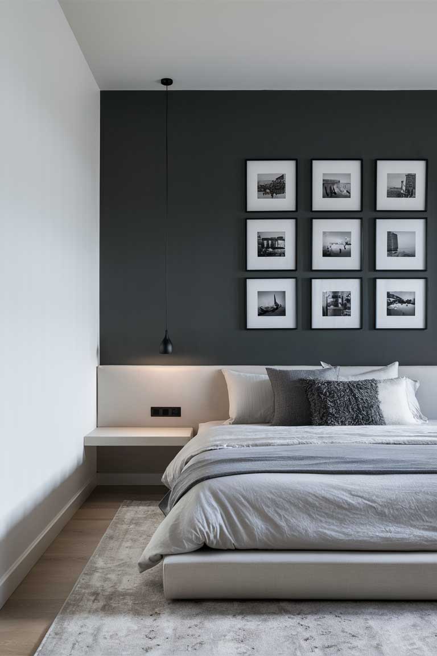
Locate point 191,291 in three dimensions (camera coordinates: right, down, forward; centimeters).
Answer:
(-21, -28, 442)

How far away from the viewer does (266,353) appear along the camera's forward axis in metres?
4.43

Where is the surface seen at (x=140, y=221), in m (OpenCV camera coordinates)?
(-0.60, -0.82, 4.43)

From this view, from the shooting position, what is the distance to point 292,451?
2822 millimetres

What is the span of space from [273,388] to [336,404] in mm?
496

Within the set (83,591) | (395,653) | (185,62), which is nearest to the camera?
(395,653)

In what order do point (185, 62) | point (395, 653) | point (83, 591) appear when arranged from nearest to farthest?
point (395, 653) < point (83, 591) < point (185, 62)

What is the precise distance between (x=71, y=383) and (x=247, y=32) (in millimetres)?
2424

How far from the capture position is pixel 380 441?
10.1 ft

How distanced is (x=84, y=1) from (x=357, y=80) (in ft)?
6.75

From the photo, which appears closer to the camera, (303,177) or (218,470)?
(218,470)

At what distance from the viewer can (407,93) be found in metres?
4.42

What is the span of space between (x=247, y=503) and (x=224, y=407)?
1955 millimetres

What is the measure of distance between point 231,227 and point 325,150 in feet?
3.08

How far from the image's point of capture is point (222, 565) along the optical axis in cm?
231

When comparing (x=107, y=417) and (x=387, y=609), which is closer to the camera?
(x=387, y=609)

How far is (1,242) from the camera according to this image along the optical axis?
2.41 m

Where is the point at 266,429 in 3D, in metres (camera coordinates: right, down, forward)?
(0.29, 0.61, 3.46)

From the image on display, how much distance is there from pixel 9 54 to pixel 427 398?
3.49 metres

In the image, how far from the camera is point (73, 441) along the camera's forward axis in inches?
145

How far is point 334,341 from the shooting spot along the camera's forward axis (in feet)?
14.5

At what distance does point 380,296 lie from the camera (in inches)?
174

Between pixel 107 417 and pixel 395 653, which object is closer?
pixel 395 653
